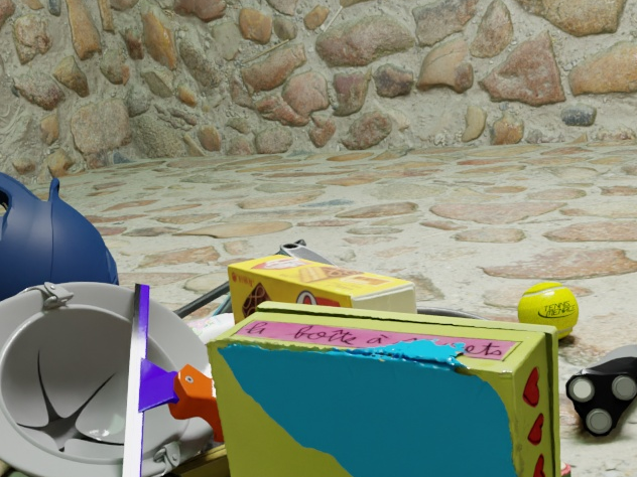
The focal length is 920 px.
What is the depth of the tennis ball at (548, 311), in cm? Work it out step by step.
Edges: (521, 296), (578, 319)
Physical size: about 6.7 cm
Apparent size = sqrt((578 - 521)^2 + (319 - 296)^2) = 61 px
Distance from the camera = focal length * physical size / apparent size = 920 * 6.7 / 61 = 101.0 cm
